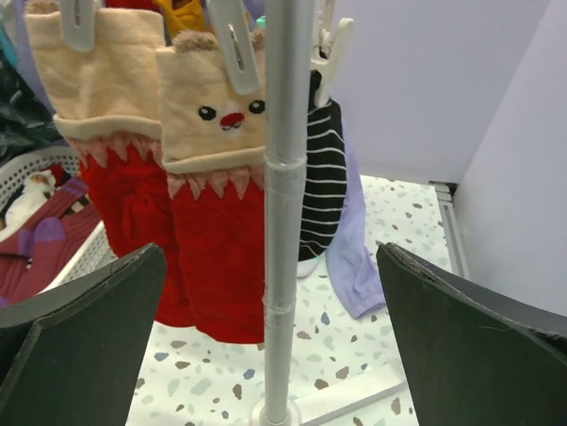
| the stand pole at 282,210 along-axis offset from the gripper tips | 47 millimetres |
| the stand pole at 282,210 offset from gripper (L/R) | right by 6 millimetres |
